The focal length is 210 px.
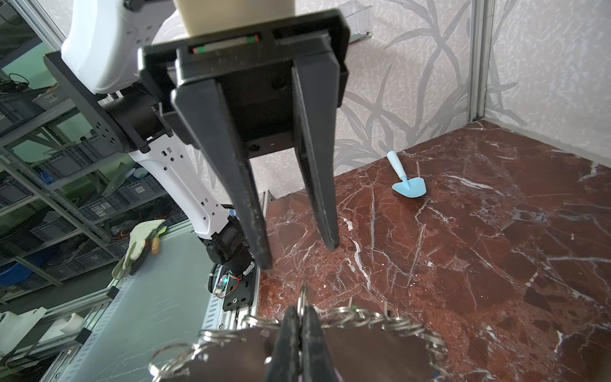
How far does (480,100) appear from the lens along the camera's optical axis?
65.4 centimetres

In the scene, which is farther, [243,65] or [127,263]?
[127,263]

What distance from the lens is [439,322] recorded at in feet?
1.033

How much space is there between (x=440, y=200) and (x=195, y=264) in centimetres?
66.0

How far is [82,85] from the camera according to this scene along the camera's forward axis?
0.869 ft

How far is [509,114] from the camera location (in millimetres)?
591

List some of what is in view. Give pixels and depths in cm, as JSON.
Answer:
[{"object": "pale blue scoop", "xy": [408, 185], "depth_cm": 53.6}]

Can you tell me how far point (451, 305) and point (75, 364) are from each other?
2.723 ft

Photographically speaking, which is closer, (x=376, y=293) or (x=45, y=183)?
(x=376, y=293)

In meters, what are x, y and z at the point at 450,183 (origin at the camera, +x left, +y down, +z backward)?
(-0.357, -0.019, -0.501)

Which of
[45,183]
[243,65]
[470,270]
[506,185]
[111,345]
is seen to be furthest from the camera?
[45,183]

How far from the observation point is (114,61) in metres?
0.225

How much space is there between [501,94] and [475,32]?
0.172 meters

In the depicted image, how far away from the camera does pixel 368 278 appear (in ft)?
1.335

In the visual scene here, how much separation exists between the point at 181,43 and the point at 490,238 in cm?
49.9

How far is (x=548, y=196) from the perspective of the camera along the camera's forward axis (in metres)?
0.394

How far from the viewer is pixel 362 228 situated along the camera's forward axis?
1.641 feet

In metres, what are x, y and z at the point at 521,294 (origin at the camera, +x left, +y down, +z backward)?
(-0.318, 0.135, -0.305)
